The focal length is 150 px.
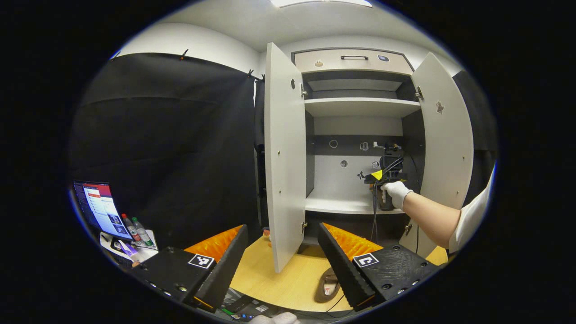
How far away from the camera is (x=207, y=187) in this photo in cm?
78.5

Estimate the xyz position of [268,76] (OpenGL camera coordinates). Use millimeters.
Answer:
(-38, 203, -243)

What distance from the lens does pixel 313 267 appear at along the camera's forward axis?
452mm

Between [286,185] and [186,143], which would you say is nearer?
[286,185]

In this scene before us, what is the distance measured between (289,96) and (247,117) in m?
0.755

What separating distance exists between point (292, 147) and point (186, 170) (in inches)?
26.34

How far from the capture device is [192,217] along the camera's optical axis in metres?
0.693

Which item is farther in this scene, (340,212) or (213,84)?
(213,84)

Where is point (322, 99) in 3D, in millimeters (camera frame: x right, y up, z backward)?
(117, 246, -428)

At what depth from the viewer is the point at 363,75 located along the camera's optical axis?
40.0 centimetres

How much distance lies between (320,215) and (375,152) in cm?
45.6

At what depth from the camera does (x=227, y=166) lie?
90.1cm

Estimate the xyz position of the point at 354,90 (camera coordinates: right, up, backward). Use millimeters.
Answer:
(342, 428, -589)

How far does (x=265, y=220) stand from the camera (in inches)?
46.25

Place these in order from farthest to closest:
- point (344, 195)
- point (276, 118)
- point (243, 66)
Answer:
1. point (243, 66)
2. point (344, 195)
3. point (276, 118)

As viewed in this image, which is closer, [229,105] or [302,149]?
[302,149]

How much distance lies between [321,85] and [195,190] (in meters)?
0.941

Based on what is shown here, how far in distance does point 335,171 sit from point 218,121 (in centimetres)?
77.3

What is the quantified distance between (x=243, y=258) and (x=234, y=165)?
2.212ft

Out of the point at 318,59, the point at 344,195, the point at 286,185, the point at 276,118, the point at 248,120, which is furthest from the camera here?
the point at 248,120

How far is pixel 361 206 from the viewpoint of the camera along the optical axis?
1.533ft

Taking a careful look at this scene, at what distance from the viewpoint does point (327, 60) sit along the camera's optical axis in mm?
390

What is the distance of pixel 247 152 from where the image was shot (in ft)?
3.388
